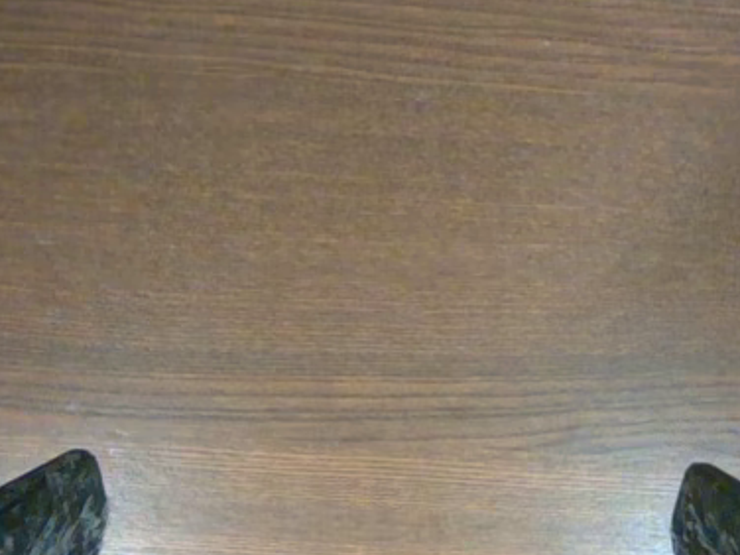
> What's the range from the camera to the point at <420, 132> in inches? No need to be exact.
12
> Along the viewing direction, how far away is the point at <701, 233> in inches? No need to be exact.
11
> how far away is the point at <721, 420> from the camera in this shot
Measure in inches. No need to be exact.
12
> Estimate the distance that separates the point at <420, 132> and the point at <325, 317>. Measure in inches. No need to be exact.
4
